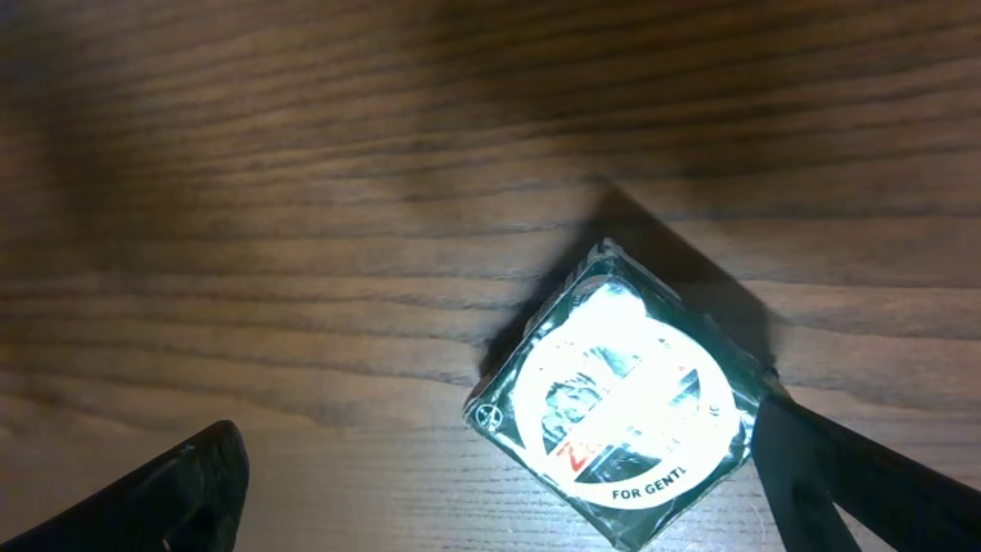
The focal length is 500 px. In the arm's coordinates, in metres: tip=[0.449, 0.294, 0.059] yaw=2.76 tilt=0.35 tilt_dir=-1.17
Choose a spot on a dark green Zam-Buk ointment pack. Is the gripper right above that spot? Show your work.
Dark green Zam-Buk ointment pack: pixel (618, 404)
Going straight down, the gripper lands at: (523, 378)
Gap right in the image ≈ 0.025 m
Gap up in the image ≈ -0.005 m
Image right, in the arm's axes = (cos(yaw), sin(yaw)) = (cos(2.76), sin(2.76)) = (-0.928, 0.372)
Image up, in the arm's axes = (-sin(yaw), cos(yaw)) = (-0.372, -0.928)
Move = gap right * image right + gap up * image up = 0.025 * (-0.928, 0.372) + (-0.005) * (-0.372, -0.928) = (-0.021, 0.014) m
Goal = tip + move = (0.449, 0.294) + (-0.021, 0.014) = (0.428, 0.308) m
Length of the move = sqrt((-0.021)^2 + 0.014^2) = 0.025 m
Lined up (within 0.02 m)? 0.025 >= 0.02, so no
